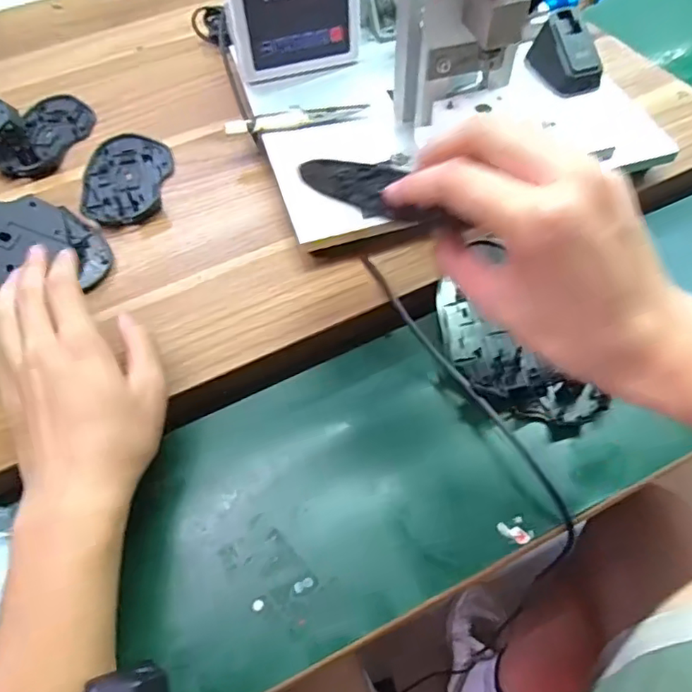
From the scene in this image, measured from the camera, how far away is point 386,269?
40.8cm

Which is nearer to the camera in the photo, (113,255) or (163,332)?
(163,332)

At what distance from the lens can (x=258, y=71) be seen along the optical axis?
1.666ft

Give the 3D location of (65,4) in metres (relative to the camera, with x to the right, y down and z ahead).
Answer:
(-0.343, -0.415, 0.693)

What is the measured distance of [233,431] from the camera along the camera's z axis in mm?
362

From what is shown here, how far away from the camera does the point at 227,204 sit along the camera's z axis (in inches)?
18.19

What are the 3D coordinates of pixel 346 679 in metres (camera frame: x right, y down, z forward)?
(0.000, 0.280, 0.442)

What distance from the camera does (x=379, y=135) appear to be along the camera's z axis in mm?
466

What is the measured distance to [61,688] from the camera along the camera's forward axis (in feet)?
0.79

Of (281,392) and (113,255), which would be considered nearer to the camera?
(281,392)

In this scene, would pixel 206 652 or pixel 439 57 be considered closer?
pixel 206 652

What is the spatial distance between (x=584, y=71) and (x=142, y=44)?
0.45m

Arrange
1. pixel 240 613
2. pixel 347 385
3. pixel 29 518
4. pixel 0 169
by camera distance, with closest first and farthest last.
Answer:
pixel 29 518
pixel 240 613
pixel 347 385
pixel 0 169

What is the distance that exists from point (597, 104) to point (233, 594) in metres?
0.47

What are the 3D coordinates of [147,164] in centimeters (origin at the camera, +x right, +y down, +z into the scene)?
(-17.5, -15.9, 49.1)

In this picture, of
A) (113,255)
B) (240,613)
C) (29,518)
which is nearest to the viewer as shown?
(29,518)

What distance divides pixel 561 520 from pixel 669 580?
0.30 metres

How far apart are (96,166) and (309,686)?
18.97 inches

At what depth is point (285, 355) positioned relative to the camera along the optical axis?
381 mm

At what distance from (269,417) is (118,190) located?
252mm

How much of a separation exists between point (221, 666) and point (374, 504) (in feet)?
0.41

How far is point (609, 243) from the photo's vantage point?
0.23 meters

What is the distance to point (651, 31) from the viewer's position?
154.4 cm
